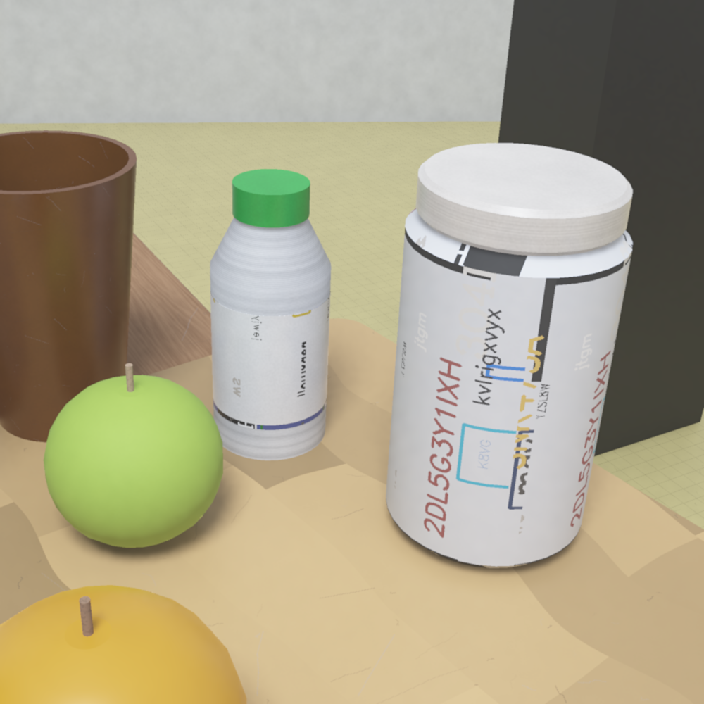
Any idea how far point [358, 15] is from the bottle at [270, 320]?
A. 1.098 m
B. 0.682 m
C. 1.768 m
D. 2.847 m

D

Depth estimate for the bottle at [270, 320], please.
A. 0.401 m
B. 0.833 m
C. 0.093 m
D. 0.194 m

A

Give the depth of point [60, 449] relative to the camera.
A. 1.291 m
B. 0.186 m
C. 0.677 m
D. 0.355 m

D

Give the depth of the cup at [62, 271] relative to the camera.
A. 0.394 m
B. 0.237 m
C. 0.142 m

A

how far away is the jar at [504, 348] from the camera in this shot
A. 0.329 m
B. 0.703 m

A

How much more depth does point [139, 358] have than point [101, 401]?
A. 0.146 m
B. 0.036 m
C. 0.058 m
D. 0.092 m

A

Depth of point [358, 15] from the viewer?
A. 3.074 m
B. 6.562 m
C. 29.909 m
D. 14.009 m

A

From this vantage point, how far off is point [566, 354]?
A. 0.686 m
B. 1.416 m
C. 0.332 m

C

